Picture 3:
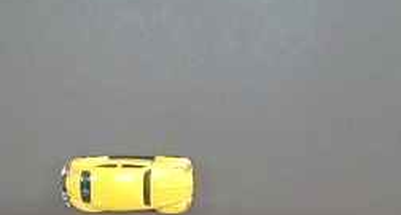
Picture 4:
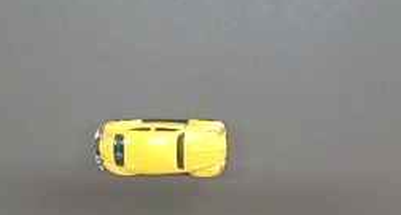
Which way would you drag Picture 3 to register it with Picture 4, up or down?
Up
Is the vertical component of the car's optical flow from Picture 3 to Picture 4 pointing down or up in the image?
Up
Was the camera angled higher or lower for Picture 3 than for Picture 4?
Higher
